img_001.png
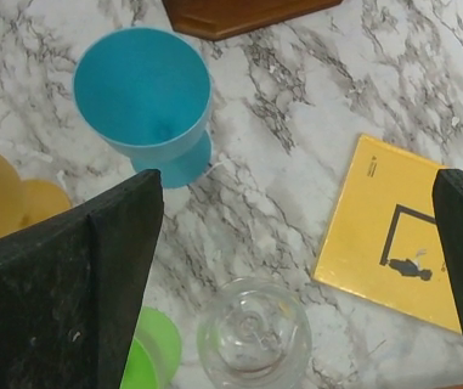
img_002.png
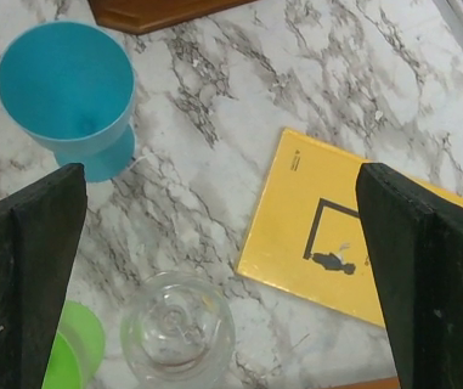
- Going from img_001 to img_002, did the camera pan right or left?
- Right.
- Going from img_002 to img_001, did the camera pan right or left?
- Left.
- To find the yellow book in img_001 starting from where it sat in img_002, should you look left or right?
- Right.
